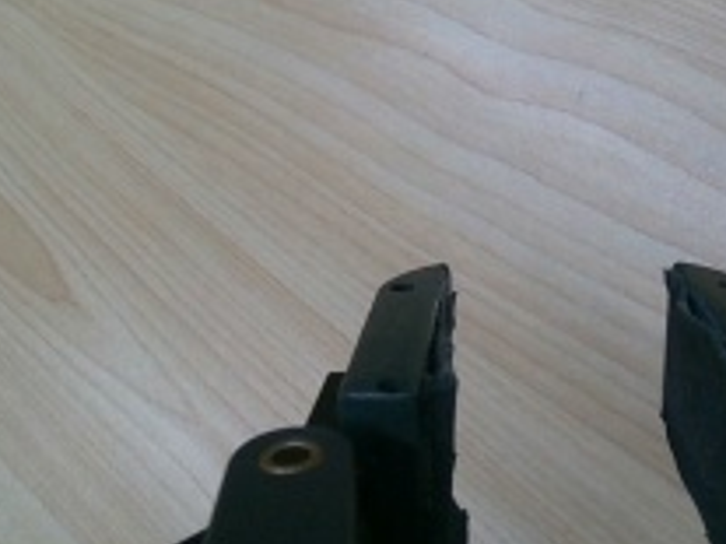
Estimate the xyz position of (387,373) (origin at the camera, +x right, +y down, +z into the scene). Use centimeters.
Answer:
(0.3, 1.0, 7.8)

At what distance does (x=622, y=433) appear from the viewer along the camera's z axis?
6.11 inches

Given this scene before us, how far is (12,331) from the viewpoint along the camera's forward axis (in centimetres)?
21.9

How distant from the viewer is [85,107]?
23.7 centimetres

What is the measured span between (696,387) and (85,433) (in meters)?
0.159

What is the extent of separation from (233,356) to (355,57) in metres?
0.086

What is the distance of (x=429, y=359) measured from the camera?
82 millimetres

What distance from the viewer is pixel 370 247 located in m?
0.190

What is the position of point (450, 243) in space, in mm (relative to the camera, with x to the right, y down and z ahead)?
(22, -7, 183)

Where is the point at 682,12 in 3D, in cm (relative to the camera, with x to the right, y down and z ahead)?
(8.0, -6.6, 18.1)

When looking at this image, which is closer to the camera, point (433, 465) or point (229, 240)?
point (433, 465)

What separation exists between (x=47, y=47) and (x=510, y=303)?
168 mm

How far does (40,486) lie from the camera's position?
20.0 centimetres

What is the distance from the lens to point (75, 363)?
20.9 centimetres

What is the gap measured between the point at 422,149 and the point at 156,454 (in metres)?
0.098

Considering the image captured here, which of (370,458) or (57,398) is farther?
(57,398)

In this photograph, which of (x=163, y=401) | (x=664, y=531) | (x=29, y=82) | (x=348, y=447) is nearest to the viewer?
(x=348, y=447)

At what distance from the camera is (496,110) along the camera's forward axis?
0.191 meters

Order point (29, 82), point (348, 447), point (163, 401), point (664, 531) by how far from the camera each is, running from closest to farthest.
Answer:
point (348, 447) < point (664, 531) < point (163, 401) < point (29, 82)

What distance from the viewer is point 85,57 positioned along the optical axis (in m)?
0.244

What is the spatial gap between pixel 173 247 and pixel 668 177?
0.127m

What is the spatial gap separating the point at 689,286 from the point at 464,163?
0.345ft
